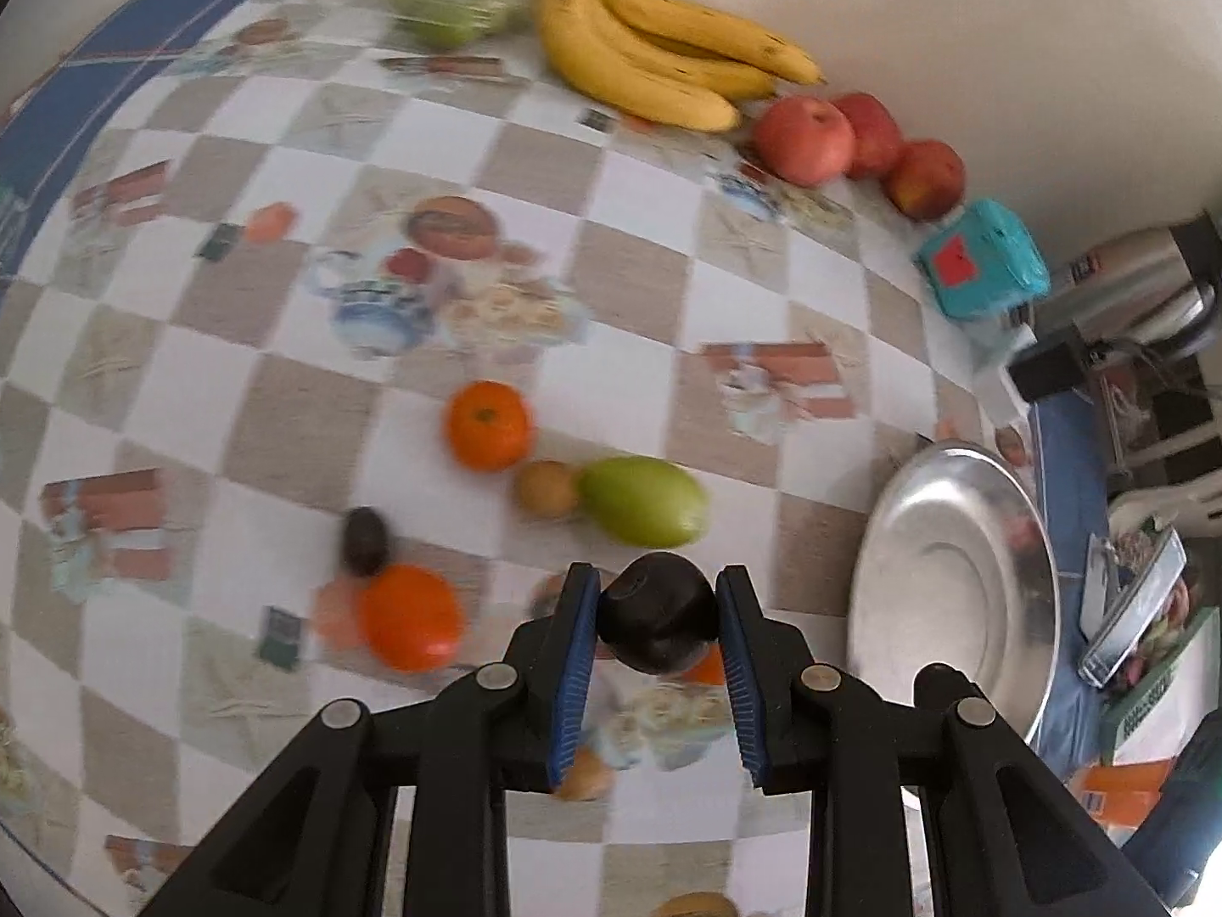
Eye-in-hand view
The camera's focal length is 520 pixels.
If you were moving the empty steel bowl located at (951,592) instead, would you move it right or left, as the camera sees it, to put it dead centre? Answer in JSON. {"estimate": "left"}
A bar sliding in from the left side of the image would reach which one last, the teal packet located at (980,261) or the small brown fruit located at (547,490)? Answer in JSON. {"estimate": "the teal packet"}
To describe the teal packet located at (980,261) compared to the dark round fruit located at (657,627) in real life, which word is accurate, bigger or smaller? Answer in JSON. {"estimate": "bigger"}
True or false: from the camera, it is false that the teal packet located at (980,261) is left of the dark round fruit located at (657,627)? Answer in JSON. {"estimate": "true"}
Suppose a camera move to centre the empty steel bowl located at (951,592) is too small. Which side of centre will the empty steel bowl located at (951,592) still be on, left or right? Answer in JSON. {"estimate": "right"}
